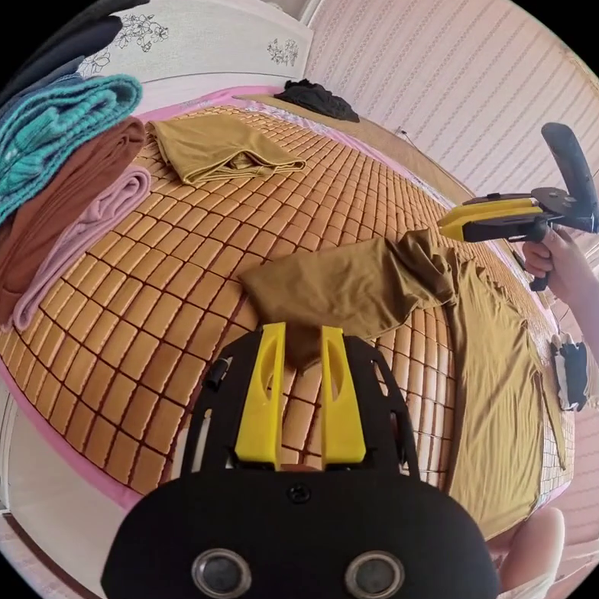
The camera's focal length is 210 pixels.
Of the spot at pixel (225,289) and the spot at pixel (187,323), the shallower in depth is the spot at pixel (187,323).
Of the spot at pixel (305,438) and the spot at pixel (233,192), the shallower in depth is the spot at pixel (305,438).
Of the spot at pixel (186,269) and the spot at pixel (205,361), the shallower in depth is the spot at pixel (205,361).
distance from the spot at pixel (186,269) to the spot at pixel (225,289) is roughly 5.7 cm
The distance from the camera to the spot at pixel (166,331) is 19.9 cm.
